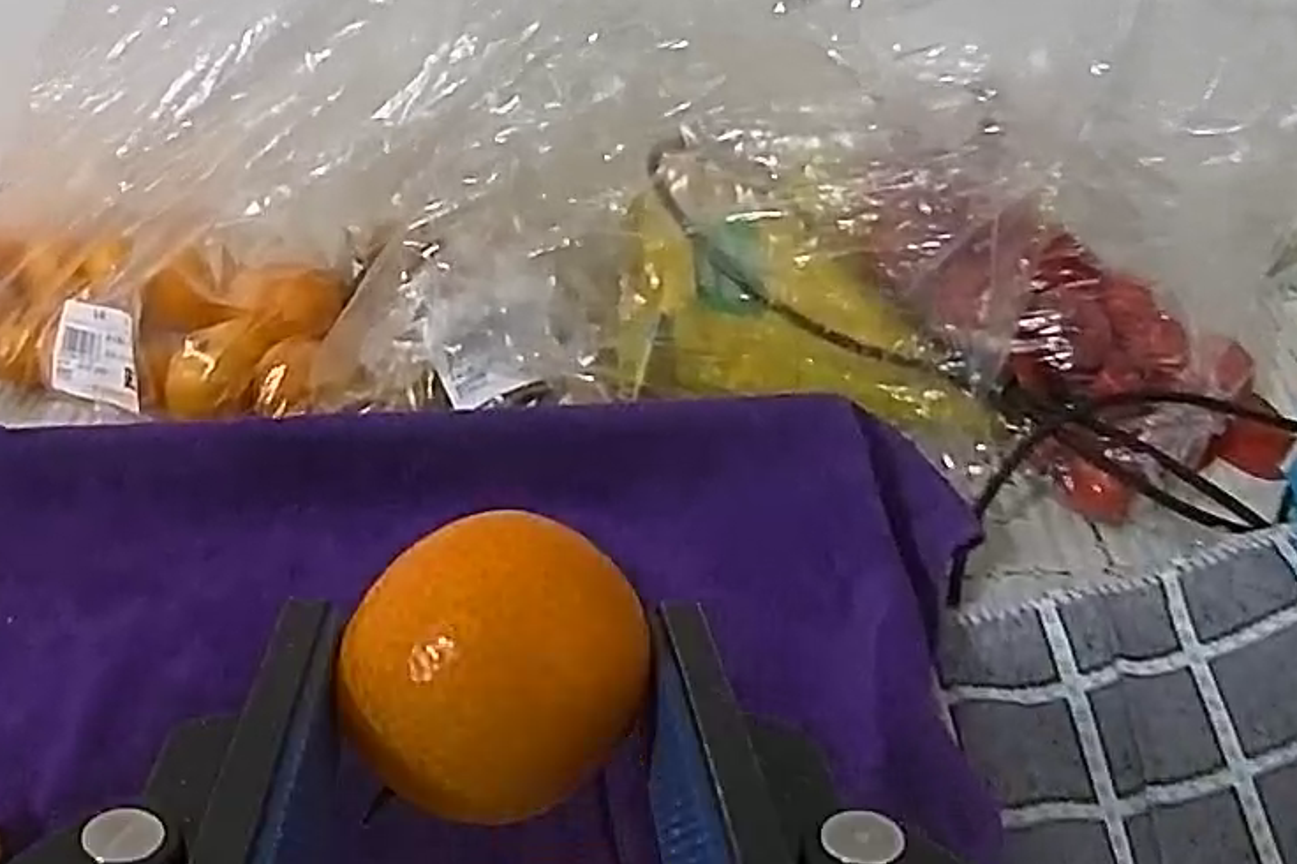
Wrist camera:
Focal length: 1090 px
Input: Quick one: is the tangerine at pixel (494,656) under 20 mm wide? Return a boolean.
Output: false
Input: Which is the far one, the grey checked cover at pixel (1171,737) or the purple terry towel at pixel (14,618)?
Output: the purple terry towel
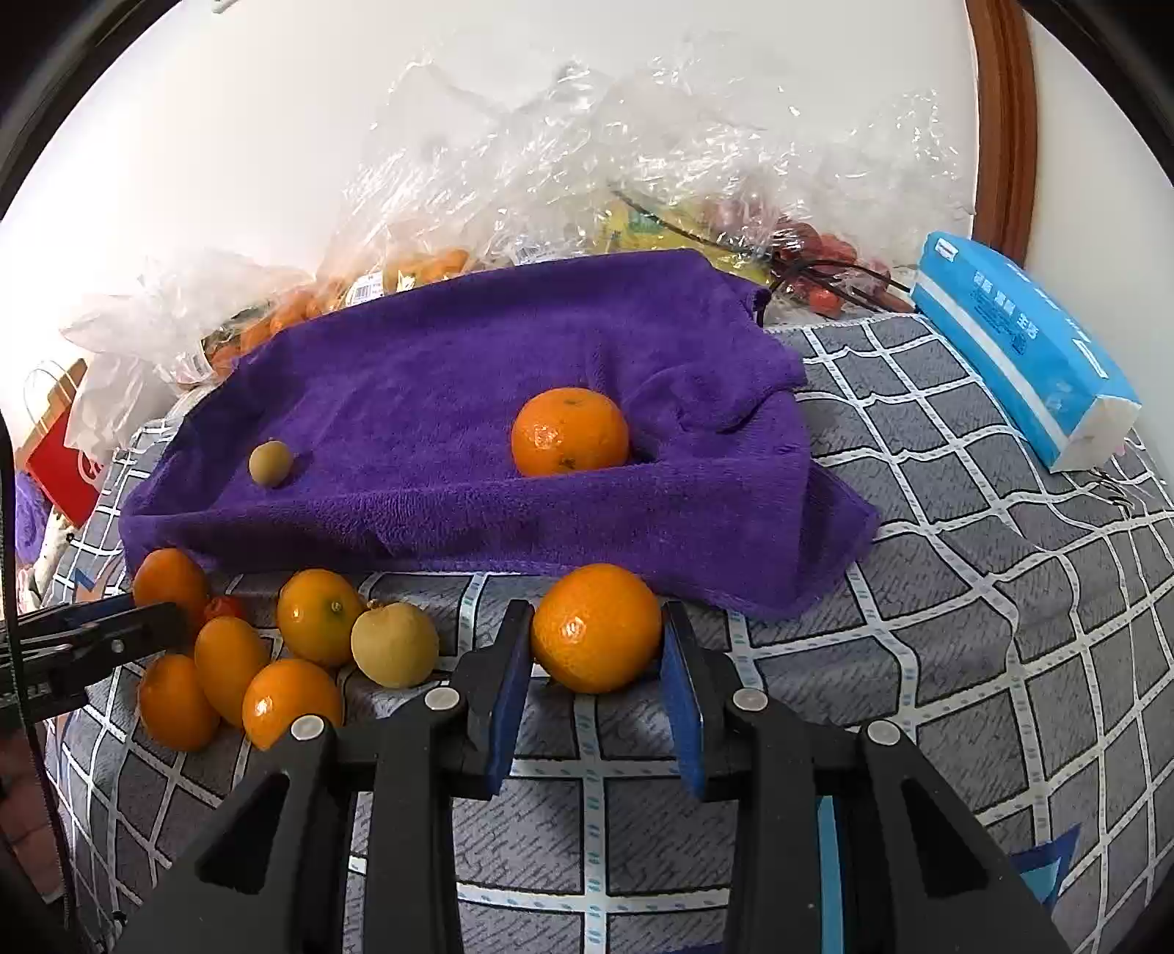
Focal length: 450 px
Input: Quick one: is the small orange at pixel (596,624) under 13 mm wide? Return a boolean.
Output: false
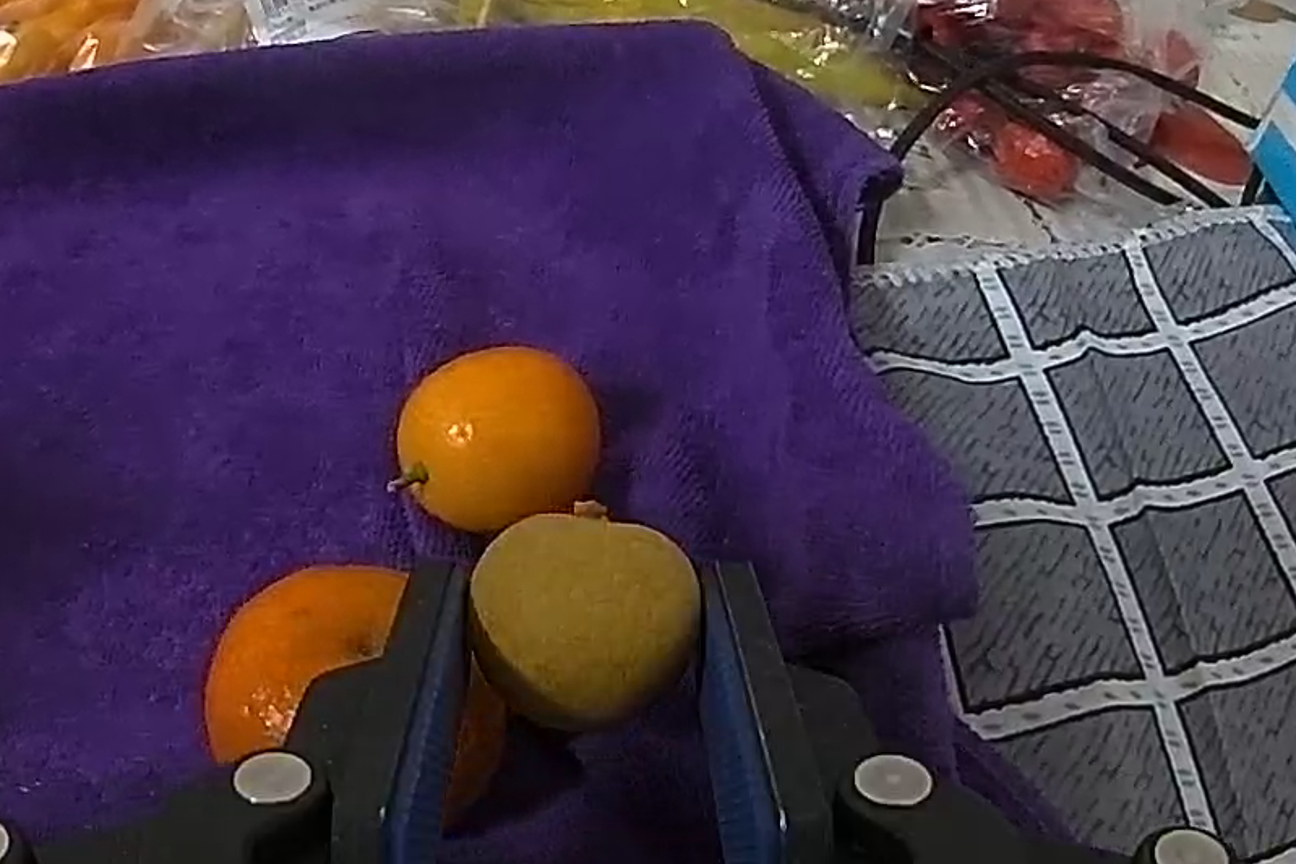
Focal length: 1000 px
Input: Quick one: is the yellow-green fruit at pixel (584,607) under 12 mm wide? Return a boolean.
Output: false
